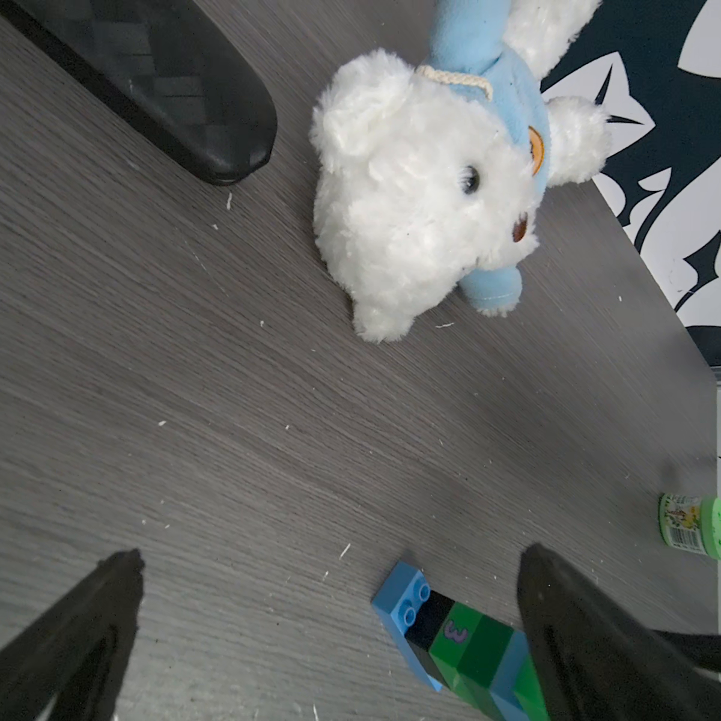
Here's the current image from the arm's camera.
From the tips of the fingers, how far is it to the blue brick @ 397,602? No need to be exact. 0.18 m
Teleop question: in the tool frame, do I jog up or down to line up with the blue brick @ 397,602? down
